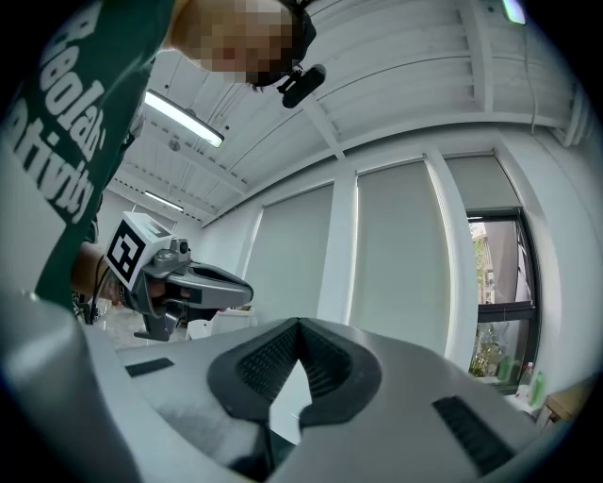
The point at (277, 183) is at a depth of 2.12 m.
The direct distance between the point at (214, 170) and the point at (340, 205) works out to 1.98 m.
The real-world distance between the point at (277, 183) and the point at (280, 198) is approximately 0.26 m.
